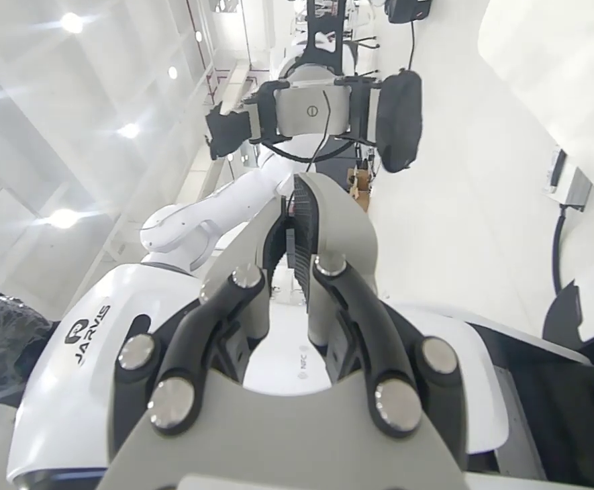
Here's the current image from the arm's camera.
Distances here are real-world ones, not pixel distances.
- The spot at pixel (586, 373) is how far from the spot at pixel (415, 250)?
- Around 2195 mm.
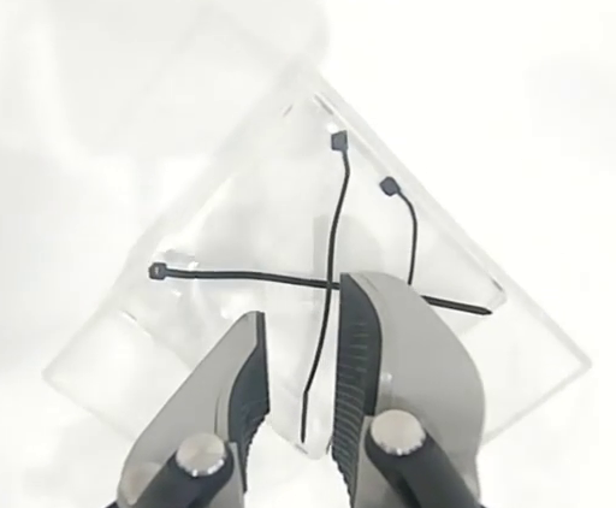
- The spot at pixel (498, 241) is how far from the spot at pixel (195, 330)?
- Around 96 mm.
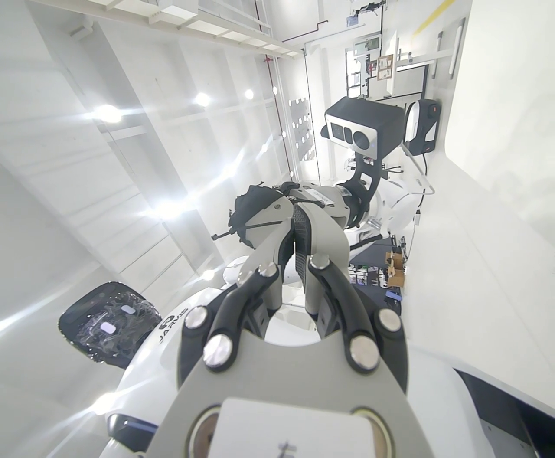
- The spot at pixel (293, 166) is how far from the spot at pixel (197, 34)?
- Around 4456 mm.
